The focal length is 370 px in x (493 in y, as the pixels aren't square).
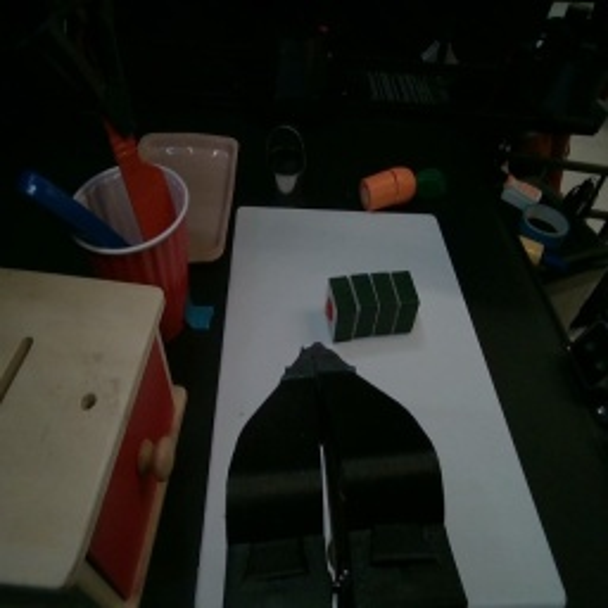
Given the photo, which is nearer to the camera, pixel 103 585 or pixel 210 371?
pixel 103 585

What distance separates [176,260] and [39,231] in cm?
27.1

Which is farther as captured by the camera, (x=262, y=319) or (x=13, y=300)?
(x=262, y=319)

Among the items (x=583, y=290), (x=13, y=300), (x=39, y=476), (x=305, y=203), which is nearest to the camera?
(x=39, y=476)

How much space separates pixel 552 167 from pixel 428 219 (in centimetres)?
125.5

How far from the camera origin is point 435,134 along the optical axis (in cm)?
67.2

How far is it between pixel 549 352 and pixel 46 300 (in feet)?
1.607

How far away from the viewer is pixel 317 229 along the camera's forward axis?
50.1cm

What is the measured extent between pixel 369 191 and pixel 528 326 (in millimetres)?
239

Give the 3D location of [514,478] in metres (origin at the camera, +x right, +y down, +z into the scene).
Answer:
(0.191, 0.115, 0.330)

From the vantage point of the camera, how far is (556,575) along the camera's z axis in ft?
0.955

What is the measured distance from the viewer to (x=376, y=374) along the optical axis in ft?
1.249

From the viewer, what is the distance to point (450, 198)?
566mm

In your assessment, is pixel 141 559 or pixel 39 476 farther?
pixel 141 559

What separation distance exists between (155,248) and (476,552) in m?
0.322

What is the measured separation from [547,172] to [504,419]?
1.586 meters

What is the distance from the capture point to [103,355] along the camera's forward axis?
23.7cm

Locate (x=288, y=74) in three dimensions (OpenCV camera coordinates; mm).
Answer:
(-30, -330, 681)

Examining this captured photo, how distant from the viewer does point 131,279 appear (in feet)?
1.007

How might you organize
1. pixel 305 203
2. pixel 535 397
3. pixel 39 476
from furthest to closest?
pixel 305 203, pixel 535 397, pixel 39 476

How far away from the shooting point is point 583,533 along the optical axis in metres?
0.311

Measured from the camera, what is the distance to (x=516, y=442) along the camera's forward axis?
35.1 centimetres

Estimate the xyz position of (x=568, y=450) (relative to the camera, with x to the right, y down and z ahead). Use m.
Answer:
(0.256, 0.101, 0.351)
